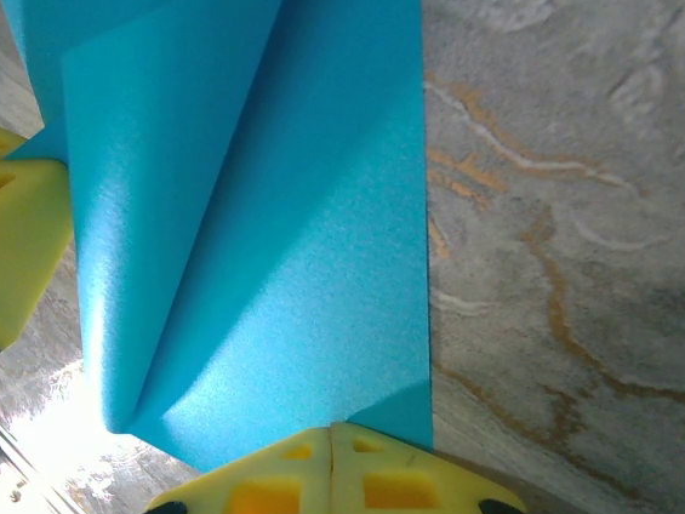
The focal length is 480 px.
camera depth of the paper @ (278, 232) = 8 centimeters
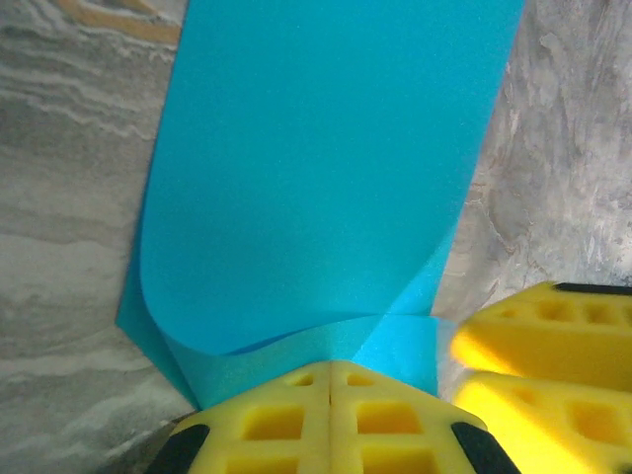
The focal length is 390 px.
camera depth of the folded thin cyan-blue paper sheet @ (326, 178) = 8 centimeters
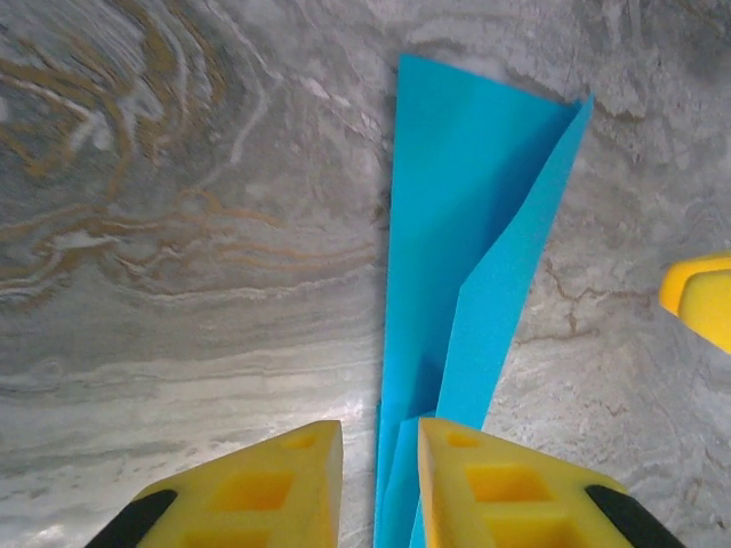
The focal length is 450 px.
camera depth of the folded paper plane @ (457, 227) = 14 centimeters
